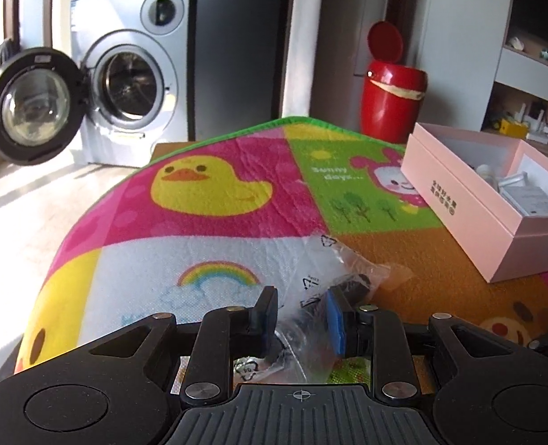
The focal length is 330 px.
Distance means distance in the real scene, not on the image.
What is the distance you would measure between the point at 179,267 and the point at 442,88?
169.2cm

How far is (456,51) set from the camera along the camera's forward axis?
4.359 feet

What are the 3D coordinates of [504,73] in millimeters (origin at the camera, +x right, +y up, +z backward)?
(1208, 794, -1330)

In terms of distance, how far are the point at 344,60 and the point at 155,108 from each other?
83.3cm

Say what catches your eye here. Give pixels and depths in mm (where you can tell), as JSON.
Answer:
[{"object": "white carton", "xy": [531, 200], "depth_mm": 286}, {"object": "clear plastic bag", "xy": [334, 271]}, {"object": "red bin", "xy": [392, 97], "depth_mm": 1135}, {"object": "pink box", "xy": [504, 204], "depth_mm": 225}, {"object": "washing machine", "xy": [134, 75], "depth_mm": 1334}]

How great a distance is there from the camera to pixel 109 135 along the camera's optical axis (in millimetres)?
1368

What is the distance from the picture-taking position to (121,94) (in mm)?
1393

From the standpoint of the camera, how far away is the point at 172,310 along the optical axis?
206mm

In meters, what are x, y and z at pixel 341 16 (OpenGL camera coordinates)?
(0.270, 0.865, -1.190)

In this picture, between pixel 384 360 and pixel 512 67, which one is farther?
pixel 512 67

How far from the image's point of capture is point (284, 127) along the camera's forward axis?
468mm

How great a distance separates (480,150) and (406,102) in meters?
0.851

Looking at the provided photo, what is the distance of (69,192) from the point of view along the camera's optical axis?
1318mm

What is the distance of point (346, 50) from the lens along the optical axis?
50.18 inches

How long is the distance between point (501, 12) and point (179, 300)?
1.866 metres

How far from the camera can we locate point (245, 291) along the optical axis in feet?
0.745

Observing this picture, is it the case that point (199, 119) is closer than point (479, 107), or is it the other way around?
point (199, 119)

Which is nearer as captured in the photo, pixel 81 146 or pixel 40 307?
pixel 40 307
